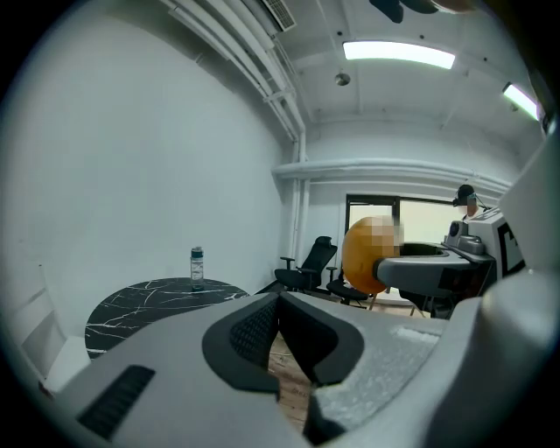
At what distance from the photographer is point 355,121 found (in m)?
1.881

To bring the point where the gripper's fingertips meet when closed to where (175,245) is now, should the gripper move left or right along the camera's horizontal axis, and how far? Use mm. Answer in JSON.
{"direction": "left", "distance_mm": 804}

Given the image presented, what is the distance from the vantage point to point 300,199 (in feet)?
7.369

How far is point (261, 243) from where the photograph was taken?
75.56 inches

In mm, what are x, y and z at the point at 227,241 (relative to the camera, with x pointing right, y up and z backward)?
(-548, -176, -1359)

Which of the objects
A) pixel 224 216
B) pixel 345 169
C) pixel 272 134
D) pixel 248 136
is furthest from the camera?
pixel 272 134

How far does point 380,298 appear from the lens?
1793mm

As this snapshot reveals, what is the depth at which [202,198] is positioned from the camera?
1061 mm

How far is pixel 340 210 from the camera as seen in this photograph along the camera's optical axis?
209.2cm

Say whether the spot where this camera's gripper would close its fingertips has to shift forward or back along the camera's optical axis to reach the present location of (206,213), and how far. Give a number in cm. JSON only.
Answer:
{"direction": "forward", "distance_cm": 99.4}

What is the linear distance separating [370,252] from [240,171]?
1592 millimetres

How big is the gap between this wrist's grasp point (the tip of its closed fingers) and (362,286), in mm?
83

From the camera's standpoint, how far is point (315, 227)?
2.212 meters

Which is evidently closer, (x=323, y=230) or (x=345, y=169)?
(x=345, y=169)

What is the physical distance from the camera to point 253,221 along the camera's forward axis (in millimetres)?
1736

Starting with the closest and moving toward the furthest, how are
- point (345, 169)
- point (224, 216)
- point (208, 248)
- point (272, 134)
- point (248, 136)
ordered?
point (208, 248), point (224, 216), point (248, 136), point (345, 169), point (272, 134)

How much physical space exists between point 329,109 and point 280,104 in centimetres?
117.1

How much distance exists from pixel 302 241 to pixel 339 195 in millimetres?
1007

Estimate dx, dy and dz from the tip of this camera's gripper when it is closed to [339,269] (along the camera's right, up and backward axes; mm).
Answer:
(979, -677, -1892)

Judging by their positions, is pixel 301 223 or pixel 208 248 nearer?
pixel 208 248

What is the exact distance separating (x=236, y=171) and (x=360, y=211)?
6.939 ft

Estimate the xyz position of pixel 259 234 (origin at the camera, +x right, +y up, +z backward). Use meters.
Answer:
(-0.280, -0.134, -1.870)

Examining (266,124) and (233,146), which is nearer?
(233,146)

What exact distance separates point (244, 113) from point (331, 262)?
8.406 feet

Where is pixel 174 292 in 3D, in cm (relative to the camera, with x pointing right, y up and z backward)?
(-59.1, -38.6, -58.4)

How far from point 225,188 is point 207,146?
446 mm

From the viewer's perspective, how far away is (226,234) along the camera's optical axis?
133.6 centimetres
